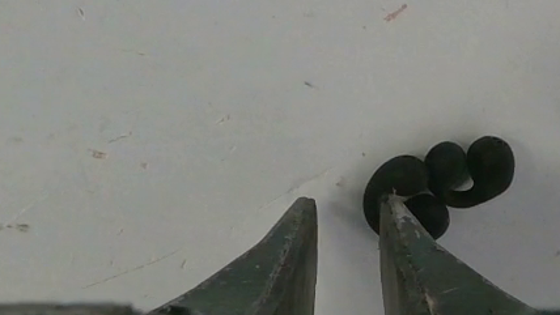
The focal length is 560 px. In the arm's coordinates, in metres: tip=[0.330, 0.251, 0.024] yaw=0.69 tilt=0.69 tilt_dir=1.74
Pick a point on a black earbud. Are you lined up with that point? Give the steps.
Black earbud: at (427, 181)
Going straight down, the gripper lands at: (330, 191)
Offset right in the picture ≈ 0.028 m
Offset up in the picture ≈ 0.002 m
Picture right, in the arm's axes = (cos(yaw), sin(yaw)) = (cos(0.69), sin(0.69)) = (0.771, 0.637)
Picture up, in the arm's axes = (-sin(yaw), cos(yaw)) = (-0.637, 0.771)
Move = offset right × picture right + offset up × picture up = 0.028 × (0.771, 0.637) + 0.002 × (-0.637, 0.771) = (0.020, 0.019) m
Target = tip + move = (0.330, 0.251) + (0.020, 0.019) = (0.350, 0.270) m
Length of the move = √(0.020² + 0.019²) = 0.028 m
Lined up (within 0.02 m)? 0.028 ≥ 0.02, so no
